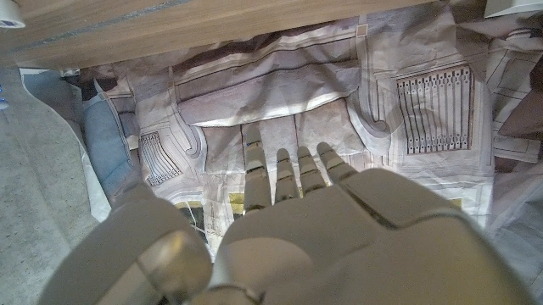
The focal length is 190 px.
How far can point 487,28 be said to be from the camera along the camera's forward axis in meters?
0.41

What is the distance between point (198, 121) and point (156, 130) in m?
0.16

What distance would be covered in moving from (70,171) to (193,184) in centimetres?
52.6

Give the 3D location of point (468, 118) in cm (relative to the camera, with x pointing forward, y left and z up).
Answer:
(43.0, -45.9, 8.2)

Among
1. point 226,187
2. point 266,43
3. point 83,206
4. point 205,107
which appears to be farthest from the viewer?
point 83,206

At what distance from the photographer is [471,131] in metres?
0.43

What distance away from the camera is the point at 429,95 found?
460mm

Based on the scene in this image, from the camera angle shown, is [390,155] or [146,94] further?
[146,94]

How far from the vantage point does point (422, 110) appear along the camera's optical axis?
47.4cm

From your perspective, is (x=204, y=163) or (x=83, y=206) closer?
(x=204, y=163)

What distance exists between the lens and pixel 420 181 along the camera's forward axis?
485 mm

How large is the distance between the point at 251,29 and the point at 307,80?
195 millimetres

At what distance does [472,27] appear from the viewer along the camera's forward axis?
0.42m

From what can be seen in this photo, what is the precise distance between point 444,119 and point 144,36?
2.458ft

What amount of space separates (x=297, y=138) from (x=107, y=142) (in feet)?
2.56

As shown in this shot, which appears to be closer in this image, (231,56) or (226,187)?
(231,56)

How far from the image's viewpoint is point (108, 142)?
0.78 meters

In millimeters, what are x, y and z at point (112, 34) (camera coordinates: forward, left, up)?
(424, 348, 254)

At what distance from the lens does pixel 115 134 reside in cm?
77.4

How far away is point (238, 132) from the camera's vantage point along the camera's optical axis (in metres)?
0.62

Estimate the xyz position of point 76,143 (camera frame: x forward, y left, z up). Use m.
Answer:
(0.782, 0.790, 0.052)

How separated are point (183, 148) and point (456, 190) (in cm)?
82.0

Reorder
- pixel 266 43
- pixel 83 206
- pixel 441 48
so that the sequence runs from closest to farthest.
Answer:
pixel 441 48 < pixel 266 43 < pixel 83 206
